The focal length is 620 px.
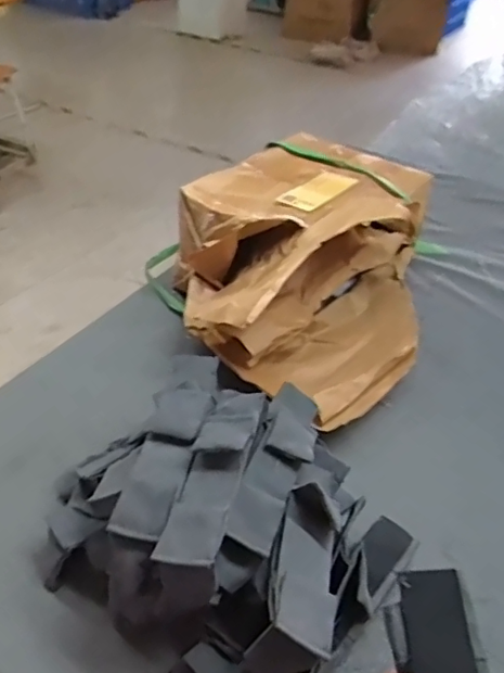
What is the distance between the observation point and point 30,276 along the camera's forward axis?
2.199m

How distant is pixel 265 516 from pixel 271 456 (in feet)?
0.217

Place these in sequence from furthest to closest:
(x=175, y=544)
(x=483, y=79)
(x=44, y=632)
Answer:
(x=483, y=79), (x=44, y=632), (x=175, y=544)

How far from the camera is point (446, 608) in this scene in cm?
38.5

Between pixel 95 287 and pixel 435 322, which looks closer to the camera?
pixel 435 322

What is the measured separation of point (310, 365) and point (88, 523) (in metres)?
0.353

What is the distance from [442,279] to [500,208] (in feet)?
0.937

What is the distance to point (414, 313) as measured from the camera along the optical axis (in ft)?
2.802

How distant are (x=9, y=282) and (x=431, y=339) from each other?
171.2cm

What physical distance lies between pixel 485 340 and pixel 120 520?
577 millimetres

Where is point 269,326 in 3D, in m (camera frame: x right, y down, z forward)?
(0.021, -0.013, 0.763)

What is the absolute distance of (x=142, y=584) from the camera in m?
0.488

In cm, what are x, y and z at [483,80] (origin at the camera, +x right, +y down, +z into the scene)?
(76.9, -84.6, 205.4)

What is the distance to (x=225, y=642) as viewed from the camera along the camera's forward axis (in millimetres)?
506

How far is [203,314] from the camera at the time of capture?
73.9 centimetres

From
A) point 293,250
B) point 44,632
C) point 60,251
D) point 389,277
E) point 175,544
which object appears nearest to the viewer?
point 175,544

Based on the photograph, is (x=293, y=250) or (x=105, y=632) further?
(x=293, y=250)

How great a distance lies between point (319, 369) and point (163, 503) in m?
0.359

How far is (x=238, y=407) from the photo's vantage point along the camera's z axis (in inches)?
22.66

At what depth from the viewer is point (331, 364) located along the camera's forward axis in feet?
2.677

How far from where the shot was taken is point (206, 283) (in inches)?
34.50

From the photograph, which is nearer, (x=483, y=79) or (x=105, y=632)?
(x=105, y=632)

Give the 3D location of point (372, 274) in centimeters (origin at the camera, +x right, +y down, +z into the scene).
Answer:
(17.0, -8.8, 88.0)
